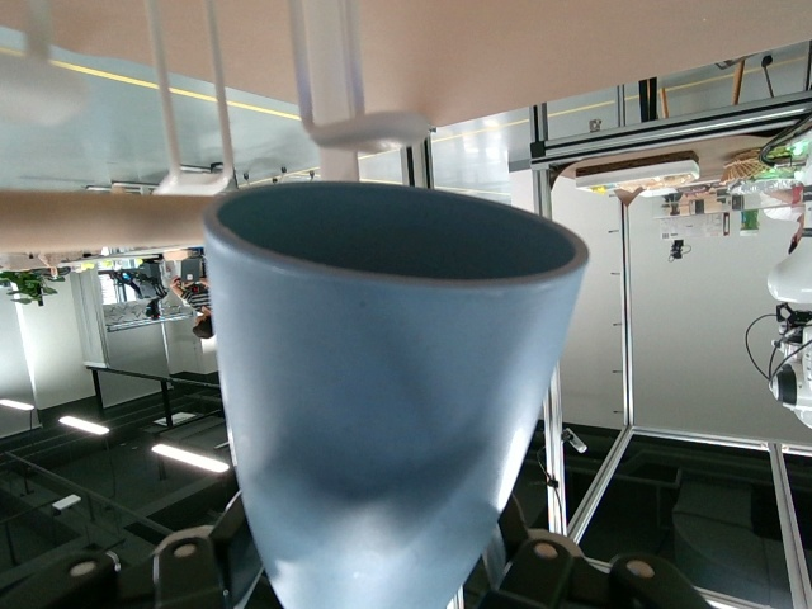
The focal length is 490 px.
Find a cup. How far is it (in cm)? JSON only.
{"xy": [393, 317], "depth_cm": 7.3}
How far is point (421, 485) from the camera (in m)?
0.091
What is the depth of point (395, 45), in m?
0.445
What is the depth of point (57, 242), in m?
0.108
